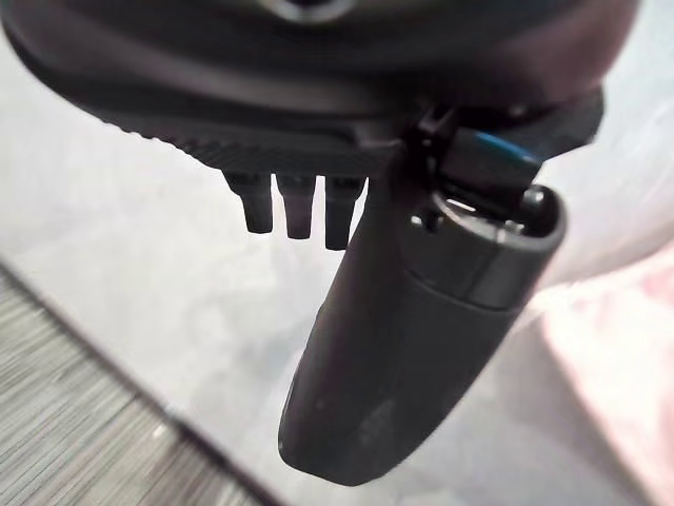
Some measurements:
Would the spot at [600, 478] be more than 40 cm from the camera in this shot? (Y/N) N
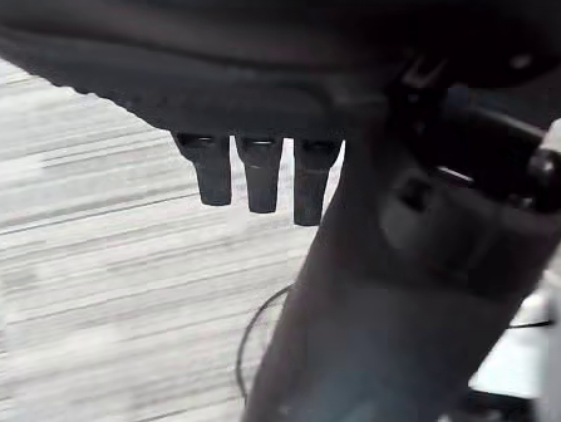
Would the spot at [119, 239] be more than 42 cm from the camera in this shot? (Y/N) Y
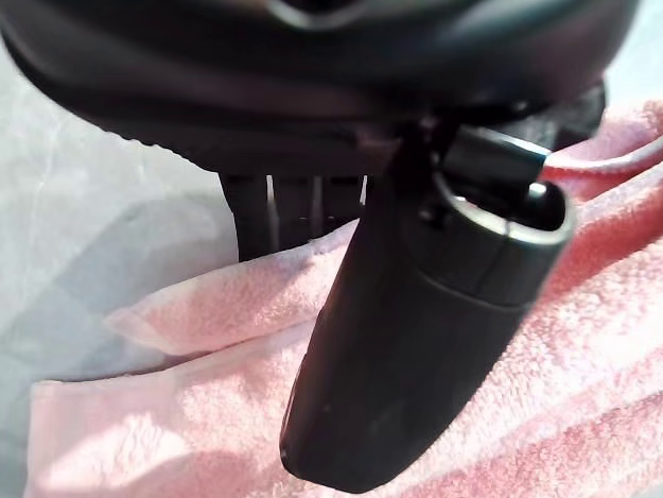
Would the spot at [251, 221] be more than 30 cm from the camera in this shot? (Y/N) N
